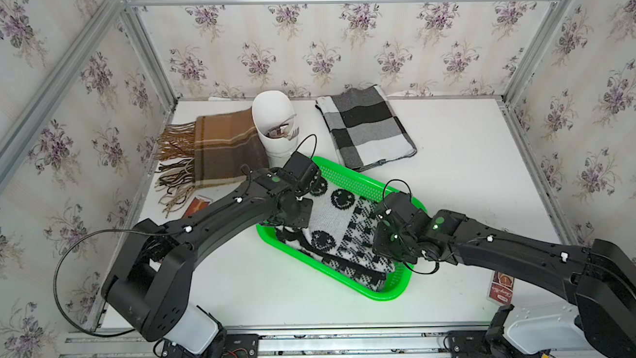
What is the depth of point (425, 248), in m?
0.599
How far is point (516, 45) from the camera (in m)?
1.114
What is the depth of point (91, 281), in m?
0.854
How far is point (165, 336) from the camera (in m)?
0.461
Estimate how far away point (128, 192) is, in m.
1.020
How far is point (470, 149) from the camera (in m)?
1.097
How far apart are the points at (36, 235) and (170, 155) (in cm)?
40.4
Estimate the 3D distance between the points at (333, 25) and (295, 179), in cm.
56.6
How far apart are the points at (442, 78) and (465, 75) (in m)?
0.078
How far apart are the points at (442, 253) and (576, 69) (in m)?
0.714
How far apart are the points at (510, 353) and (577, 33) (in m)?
0.810
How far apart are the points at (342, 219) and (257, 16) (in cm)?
62.4
